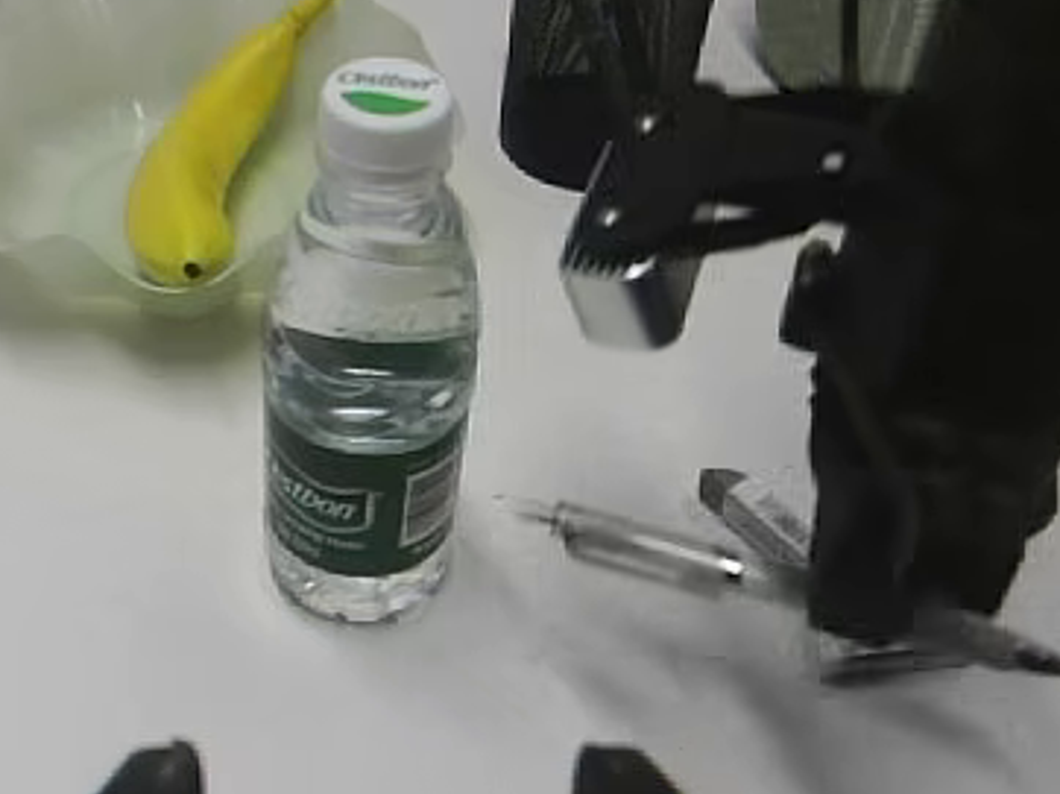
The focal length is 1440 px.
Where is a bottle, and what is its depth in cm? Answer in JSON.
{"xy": [373, 309], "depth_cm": 35.5}
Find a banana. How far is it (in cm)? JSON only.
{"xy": [180, 229], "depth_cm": 47.6}
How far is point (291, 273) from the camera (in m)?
0.36
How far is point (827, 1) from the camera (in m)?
0.59
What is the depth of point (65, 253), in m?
0.49
